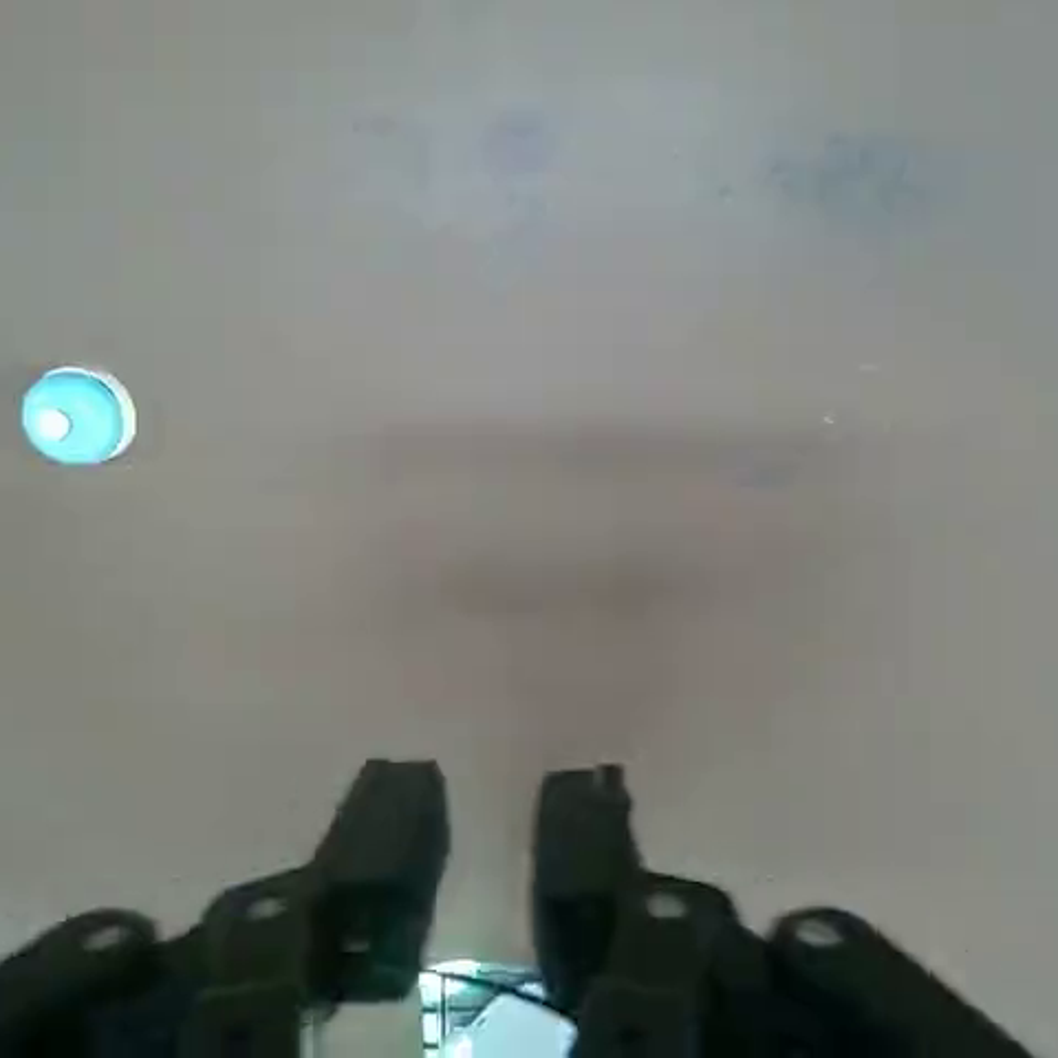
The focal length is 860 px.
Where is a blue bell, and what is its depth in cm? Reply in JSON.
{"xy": [80, 413], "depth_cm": 52.5}
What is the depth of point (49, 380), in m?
0.527
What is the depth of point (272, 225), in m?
0.519
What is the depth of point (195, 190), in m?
0.513
